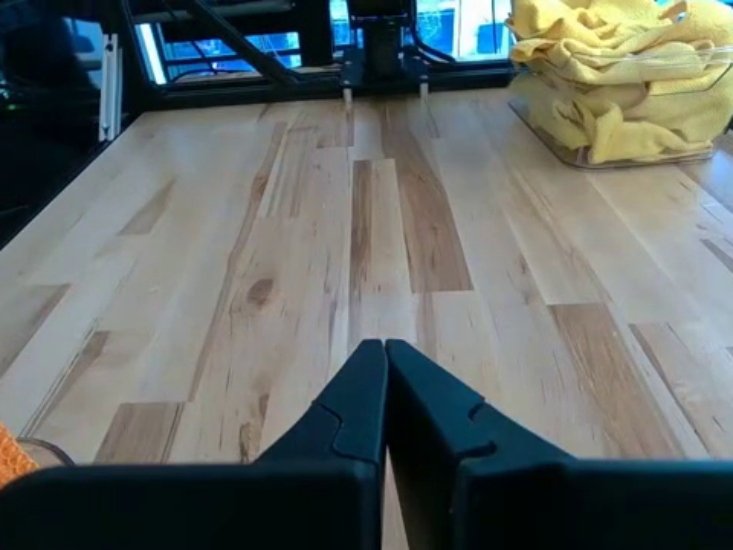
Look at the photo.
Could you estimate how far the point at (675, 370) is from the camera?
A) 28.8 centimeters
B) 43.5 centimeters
A

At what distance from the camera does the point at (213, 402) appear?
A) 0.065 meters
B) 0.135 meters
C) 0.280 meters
C

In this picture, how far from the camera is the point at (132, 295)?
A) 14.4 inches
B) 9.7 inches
A

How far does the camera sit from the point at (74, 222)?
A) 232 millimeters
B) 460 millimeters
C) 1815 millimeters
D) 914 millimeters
B

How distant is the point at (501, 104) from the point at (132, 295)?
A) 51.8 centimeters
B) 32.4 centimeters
A

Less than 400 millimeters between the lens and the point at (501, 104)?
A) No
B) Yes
A

